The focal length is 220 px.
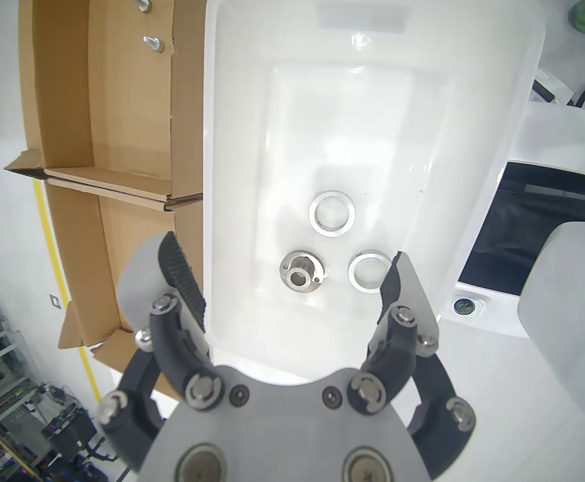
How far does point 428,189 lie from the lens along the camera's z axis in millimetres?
213

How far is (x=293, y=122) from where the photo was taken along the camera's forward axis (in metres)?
0.228

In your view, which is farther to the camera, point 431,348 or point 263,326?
point 263,326

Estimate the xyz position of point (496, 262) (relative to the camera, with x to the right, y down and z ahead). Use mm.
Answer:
(557, 49, 544)

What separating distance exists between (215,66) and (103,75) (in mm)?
172

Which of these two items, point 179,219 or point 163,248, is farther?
point 179,219

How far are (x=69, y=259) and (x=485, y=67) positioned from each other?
0.569m

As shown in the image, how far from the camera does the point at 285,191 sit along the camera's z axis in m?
0.253

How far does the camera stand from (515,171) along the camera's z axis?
0.478 metres

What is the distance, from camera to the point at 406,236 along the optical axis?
0.232 m

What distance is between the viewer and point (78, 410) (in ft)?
7.743

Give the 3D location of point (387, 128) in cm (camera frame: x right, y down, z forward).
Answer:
(9.9, -11.2, 20.6)

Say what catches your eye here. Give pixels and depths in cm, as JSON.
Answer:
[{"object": "flanged metal hub", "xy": [302, 277], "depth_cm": 26.5}, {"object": "bolt", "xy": [152, 42], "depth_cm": 22.6}, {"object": "white tray", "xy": [211, 138], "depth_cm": 25.5}]

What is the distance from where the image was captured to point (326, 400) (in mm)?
59

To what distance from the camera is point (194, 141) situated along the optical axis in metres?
0.231

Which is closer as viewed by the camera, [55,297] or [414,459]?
[414,459]

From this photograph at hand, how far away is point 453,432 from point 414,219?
0.205m

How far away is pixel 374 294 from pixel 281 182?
173 mm
